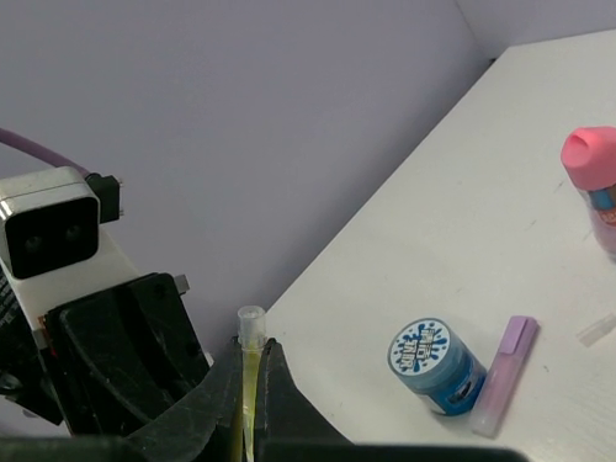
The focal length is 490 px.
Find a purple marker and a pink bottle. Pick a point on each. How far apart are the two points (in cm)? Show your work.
Purple marker: at (503, 373), depth ≈ 42.1 cm
Pink bottle: at (610, 196), depth ≈ 37.3 cm
Difference in the image plane ≈ 15.9 cm
Depth difference = 42.1 − 37.3 = 4.8 cm
Straight-line distance = √(difference in the image plane² + depth difference²) = √(15.9² + 4.8²) = 16.6 cm
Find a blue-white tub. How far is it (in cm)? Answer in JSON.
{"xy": [434, 365], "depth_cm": 40.3}
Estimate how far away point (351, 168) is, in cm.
81.3
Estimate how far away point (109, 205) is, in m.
0.229
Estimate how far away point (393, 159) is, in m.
0.836
